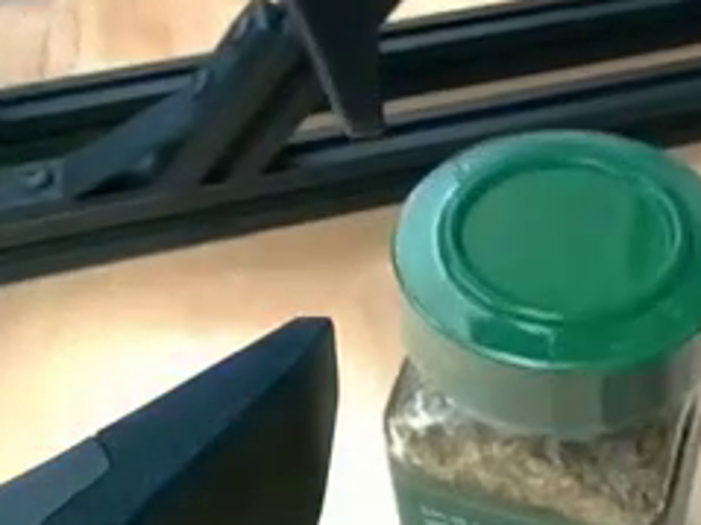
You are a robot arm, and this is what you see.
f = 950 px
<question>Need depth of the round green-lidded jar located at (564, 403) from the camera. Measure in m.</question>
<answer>0.110m</answer>
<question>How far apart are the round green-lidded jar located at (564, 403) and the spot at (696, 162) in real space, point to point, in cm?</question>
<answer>20.3cm</answer>
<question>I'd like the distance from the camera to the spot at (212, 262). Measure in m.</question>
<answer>0.286m</answer>
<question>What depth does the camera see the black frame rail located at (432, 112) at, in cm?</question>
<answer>29.3cm</answer>
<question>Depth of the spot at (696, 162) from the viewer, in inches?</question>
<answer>11.3in</answer>
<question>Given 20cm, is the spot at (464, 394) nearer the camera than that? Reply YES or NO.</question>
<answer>YES</answer>
